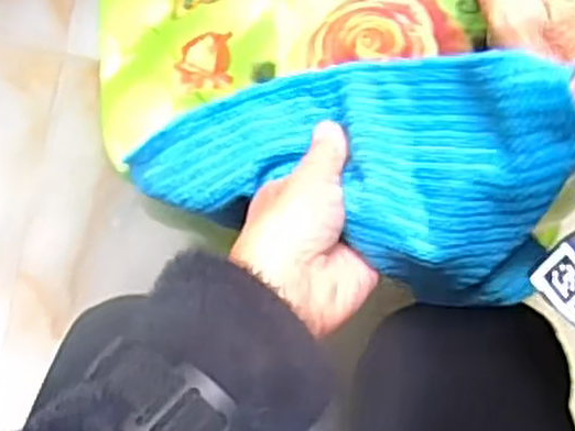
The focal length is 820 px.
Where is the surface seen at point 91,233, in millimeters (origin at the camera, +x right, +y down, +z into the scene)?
(-221, 21, 932)

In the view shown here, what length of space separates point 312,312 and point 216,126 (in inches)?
5.30

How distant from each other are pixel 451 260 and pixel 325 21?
0.148 m

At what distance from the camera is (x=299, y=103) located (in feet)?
1.401

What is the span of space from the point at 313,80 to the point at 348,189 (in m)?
0.073

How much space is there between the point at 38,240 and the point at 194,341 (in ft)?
2.238

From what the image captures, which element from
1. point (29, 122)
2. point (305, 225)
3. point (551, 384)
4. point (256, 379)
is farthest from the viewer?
point (29, 122)

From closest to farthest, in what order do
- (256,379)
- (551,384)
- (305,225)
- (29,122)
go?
(256,379) → (305,225) → (551,384) → (29,122)

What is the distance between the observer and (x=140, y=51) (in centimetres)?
44.0

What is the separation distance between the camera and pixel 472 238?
0.360m

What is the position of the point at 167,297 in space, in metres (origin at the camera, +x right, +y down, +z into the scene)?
(-0.046, 0.032, 0.319)

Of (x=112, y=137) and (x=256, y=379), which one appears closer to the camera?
(x=256, y=379)

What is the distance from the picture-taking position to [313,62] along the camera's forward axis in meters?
0.431

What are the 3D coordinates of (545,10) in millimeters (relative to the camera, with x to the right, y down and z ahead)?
(103, -82, 321)

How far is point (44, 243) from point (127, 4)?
0.553 meters

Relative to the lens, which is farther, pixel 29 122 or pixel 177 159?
pixel 29 122

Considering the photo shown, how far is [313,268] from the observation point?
35.2 cm

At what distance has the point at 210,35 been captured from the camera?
43.8 centimetres

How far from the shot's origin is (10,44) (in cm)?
94.3

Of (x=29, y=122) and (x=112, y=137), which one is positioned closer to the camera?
(x=112, y=137)

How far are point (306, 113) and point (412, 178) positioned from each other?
0.250 feet

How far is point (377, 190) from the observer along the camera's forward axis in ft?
1.255

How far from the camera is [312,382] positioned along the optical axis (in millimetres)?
313
